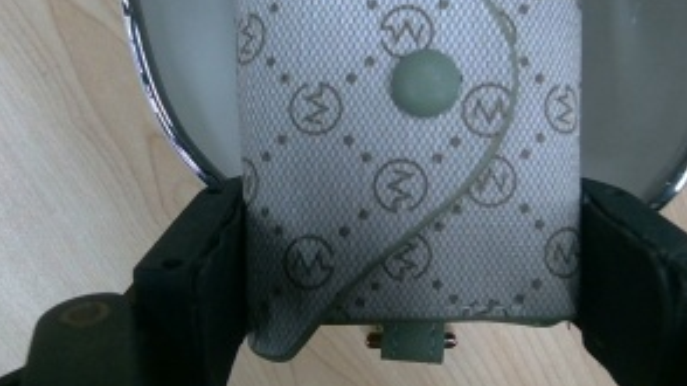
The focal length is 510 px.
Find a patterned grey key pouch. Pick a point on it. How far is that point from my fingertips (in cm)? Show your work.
Where the fingertips would meet: pixel (406, 207), depth ≈ 11.2 cm
Patterned grey key pouch: pixel (410, 8), depth ≈ 7.8 cm
Ahead = object depth - fingertip depth = 7.8 - 11.2 = -3.4 cm
Right of the fingertips ≈ -0.2 cm
Down from the fingertips ≈ -3.3 cm
Straight-line distance = √(ahead² + right² + down²) = √((-3.4)² + (-0.2)² + (-3.3)²) = 4.7 cm
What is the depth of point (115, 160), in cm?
18.0
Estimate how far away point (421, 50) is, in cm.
7.8
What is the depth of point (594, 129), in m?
0.123
